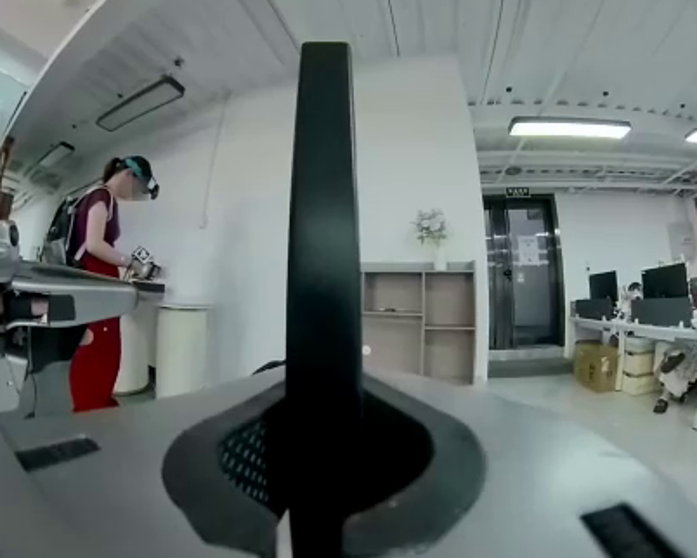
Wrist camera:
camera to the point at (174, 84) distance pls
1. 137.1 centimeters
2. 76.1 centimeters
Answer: 1.
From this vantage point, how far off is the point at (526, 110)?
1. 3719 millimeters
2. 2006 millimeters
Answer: 2.
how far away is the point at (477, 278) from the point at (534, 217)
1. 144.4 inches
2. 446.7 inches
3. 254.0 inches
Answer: 1.
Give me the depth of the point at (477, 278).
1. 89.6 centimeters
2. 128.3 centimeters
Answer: 2.
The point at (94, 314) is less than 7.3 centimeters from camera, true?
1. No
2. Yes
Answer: 1.
